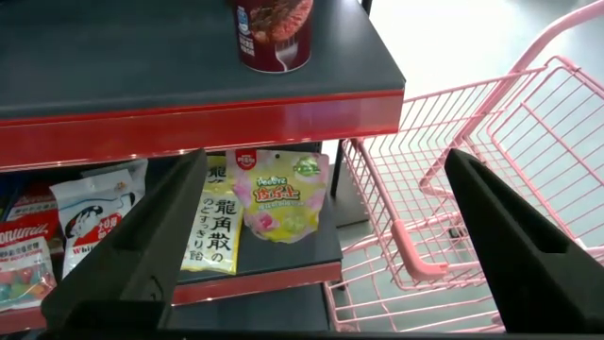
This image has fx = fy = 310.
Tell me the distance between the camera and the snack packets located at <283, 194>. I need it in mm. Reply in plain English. Looks like 562 millimeters.
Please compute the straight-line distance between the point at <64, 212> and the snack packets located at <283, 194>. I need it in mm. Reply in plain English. 421 millimeters
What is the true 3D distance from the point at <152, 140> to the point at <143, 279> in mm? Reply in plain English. About 210 millimeters apart.
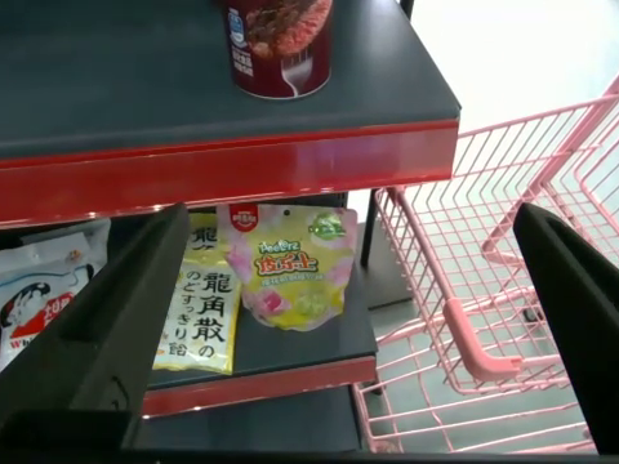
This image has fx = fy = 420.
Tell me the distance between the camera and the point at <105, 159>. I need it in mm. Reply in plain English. Looks like 249 millimeters.
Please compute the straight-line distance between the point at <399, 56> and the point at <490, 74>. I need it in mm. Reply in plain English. 1777 millimeters
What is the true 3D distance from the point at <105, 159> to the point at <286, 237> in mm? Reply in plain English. About 306 millimeters apart.
